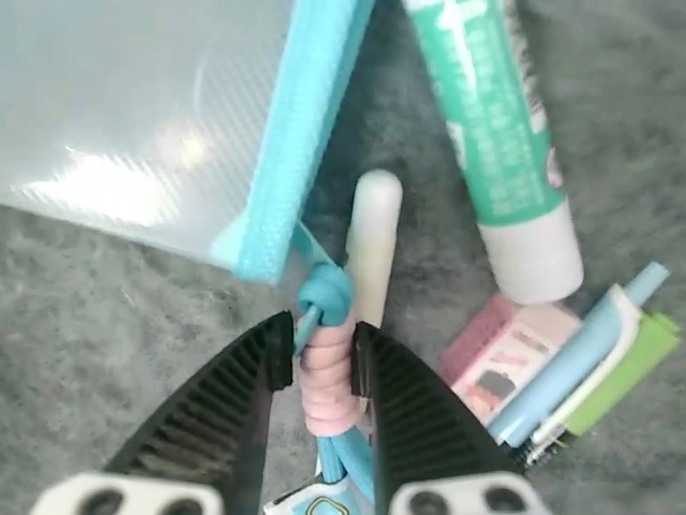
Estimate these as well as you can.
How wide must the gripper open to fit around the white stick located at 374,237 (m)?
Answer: 0.012m
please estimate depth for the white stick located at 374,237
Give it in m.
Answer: 0.116m
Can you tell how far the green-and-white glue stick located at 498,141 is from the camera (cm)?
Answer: 10.1cm
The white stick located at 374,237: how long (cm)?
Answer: 3.7cm
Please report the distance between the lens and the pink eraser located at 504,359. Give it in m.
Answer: 0.123m
